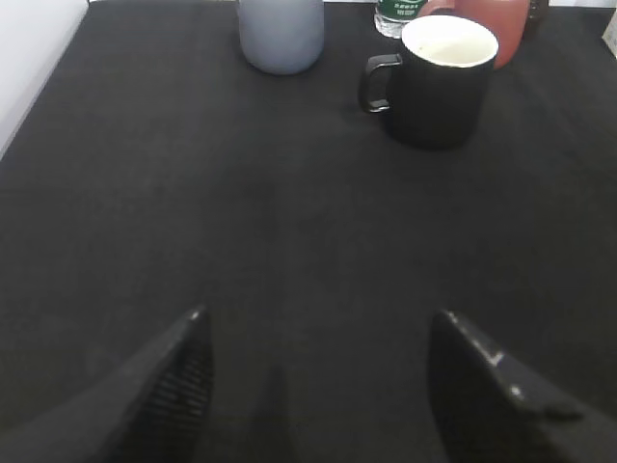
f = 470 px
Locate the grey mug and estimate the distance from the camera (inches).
x=282, y=34, 18.4 inches
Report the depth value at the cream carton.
not found
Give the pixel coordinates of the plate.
plate not visible
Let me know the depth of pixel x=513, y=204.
about 15.4 inches
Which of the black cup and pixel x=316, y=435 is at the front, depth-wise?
pixel x=316, y=435
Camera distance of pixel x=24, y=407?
about 10.8 inches
